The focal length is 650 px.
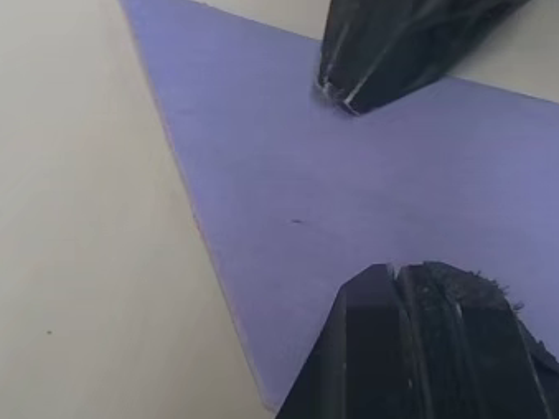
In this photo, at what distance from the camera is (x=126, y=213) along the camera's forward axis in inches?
4.18

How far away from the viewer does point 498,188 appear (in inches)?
4.08

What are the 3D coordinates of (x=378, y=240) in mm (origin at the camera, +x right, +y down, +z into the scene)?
(15, 5, 97)

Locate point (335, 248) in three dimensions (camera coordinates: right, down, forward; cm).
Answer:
(0.8, 0.6, 9.6)

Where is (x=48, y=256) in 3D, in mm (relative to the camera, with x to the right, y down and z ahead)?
(-35, 7, 104)

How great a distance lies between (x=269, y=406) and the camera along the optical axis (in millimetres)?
88

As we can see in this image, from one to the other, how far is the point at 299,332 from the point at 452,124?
0.151 feet

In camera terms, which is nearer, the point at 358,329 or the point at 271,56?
the point at 358,329

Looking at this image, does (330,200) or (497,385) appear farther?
(330,200)

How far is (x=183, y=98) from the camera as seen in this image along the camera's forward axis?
0.115m

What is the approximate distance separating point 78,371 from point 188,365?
0.61 inches

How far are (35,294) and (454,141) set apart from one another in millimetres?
70

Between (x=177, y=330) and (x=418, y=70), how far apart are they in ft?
0.186

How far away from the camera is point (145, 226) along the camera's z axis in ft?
0.343

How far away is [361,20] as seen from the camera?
10.2cm

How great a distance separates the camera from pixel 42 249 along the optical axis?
0.105m

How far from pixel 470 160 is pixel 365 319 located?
0.153ft

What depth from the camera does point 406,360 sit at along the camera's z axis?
6.4 centimetres

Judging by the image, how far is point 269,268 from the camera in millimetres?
96

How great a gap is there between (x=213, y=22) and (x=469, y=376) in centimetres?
8.5

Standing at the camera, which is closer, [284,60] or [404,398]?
[404,398]
